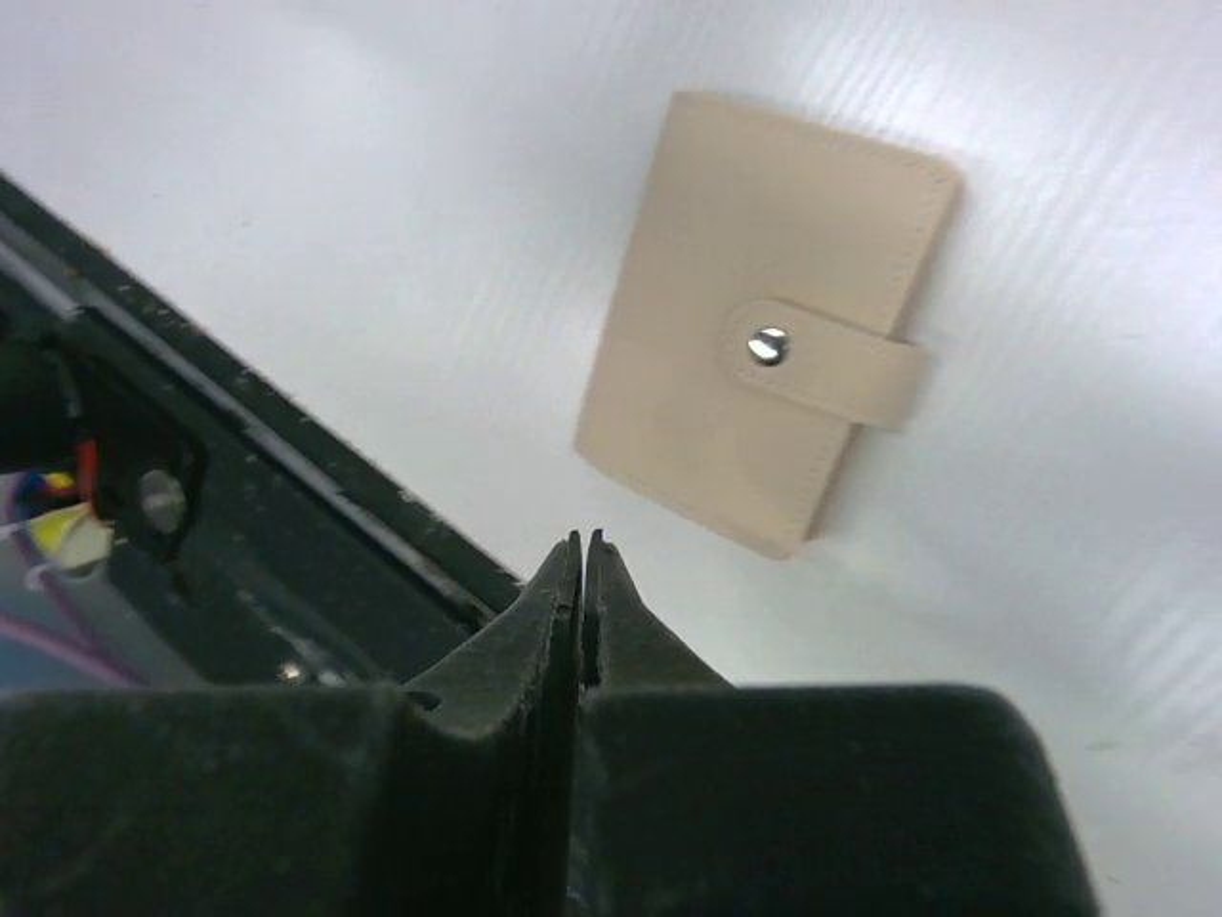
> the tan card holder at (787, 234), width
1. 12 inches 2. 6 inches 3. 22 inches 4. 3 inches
4. 3 inches
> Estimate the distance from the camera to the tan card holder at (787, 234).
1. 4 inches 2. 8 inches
2. 8 inches
